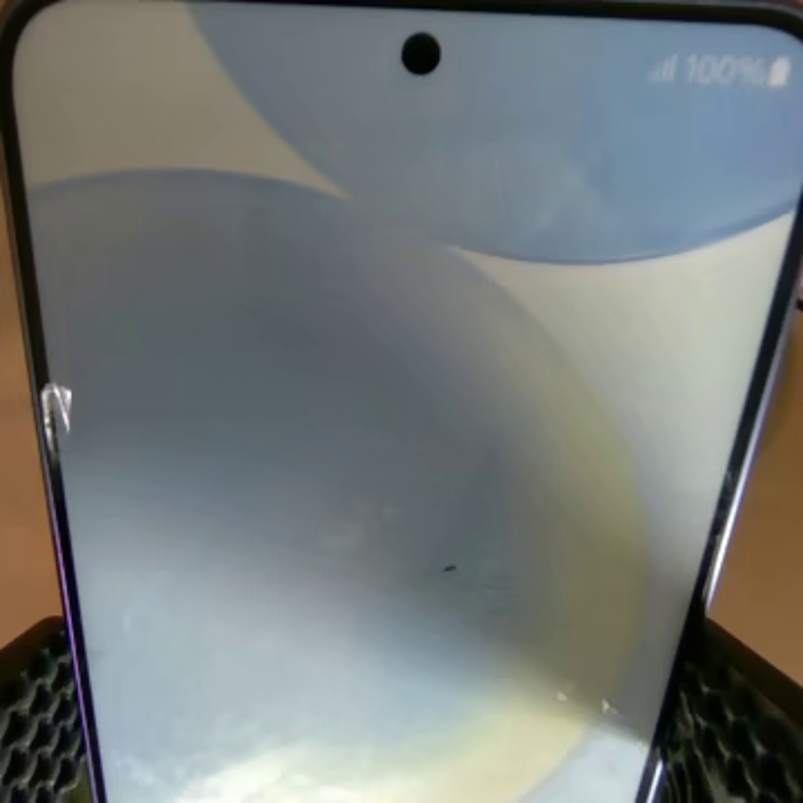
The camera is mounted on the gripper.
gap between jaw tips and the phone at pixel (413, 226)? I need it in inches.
I estimate 2.3 inches.
